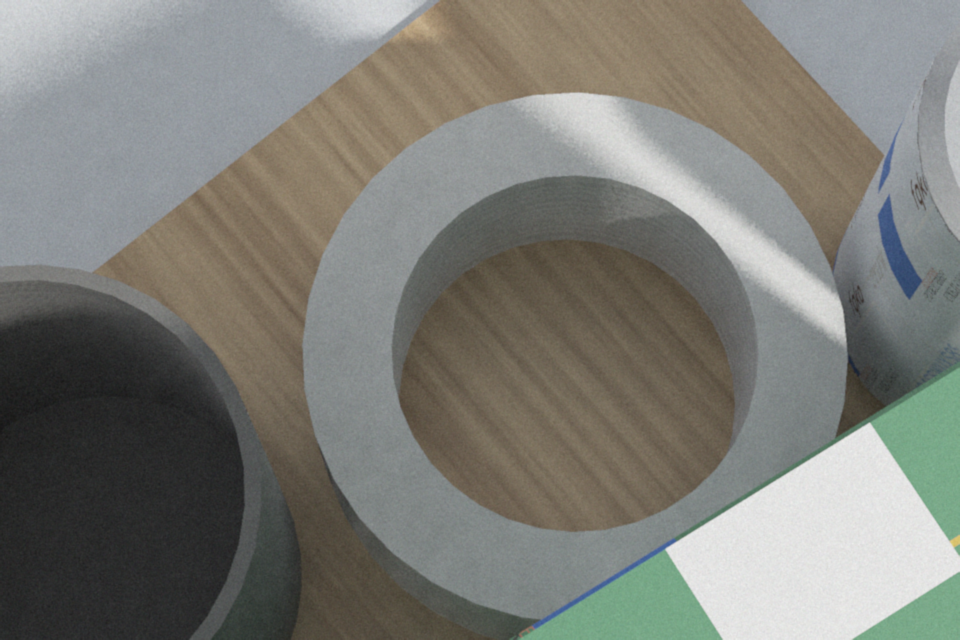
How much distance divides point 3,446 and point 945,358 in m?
0.208

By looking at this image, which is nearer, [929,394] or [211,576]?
[929,394]

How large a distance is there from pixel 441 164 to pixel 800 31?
11.0cm

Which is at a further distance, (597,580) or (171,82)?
(171,82)

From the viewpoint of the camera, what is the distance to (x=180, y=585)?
534mm

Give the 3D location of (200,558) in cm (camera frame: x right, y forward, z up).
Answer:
(-6.2, 53.5, -5.3)

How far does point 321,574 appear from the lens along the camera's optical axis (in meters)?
0.539

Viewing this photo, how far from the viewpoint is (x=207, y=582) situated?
53.4cm

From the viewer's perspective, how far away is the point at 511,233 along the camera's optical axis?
1.790ft

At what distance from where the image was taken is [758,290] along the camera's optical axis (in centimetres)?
50.5

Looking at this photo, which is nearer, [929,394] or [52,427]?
[929,394]

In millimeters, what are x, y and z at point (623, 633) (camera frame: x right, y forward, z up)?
(20, 343, -44)

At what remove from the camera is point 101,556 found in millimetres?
536

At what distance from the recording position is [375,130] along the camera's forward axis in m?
0.564

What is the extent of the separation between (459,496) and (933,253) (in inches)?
4.32

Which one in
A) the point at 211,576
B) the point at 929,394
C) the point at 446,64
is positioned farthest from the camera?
the point at 446,64

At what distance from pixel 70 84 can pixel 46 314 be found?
112 mm

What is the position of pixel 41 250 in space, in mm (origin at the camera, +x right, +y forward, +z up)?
(-101, 560, 16)

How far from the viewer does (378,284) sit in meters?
0.505

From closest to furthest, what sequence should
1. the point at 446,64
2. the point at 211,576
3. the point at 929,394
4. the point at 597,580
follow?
the point at 929,394, the point at 597,580, the point at 211,576, the point at 446,64

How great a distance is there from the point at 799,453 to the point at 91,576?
0.158m

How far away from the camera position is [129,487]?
539mm

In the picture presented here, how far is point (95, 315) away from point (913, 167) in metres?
0.159
